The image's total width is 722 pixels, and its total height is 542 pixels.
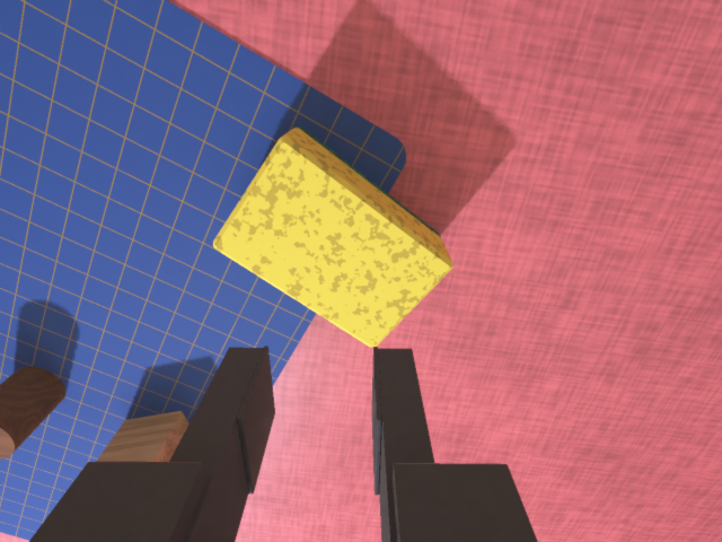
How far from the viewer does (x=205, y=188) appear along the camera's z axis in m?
0.195

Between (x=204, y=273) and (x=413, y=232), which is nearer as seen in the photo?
(x=413, y=232)

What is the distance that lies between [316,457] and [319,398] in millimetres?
57

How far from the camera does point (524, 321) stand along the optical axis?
0.751 ft

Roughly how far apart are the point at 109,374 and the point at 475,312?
23.0cm

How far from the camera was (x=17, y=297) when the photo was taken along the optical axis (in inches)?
8.86

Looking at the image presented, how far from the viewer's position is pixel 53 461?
28.6cm

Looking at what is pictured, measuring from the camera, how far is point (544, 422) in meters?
0.265

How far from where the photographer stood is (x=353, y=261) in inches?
6.72

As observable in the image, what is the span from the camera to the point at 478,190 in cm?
19.5

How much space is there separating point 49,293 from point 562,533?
0.406 metres

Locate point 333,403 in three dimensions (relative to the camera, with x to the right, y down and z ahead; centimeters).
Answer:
(-1.8, 8.7, 25.9)

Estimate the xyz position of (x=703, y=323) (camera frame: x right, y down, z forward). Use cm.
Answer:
(19.9, 3.0, 22.8)

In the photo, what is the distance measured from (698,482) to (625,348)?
151mm

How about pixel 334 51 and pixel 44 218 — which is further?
pixel 44 218

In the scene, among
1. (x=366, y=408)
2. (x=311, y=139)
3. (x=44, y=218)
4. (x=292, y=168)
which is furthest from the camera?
(x=366, y=408)

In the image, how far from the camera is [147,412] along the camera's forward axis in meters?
0.264
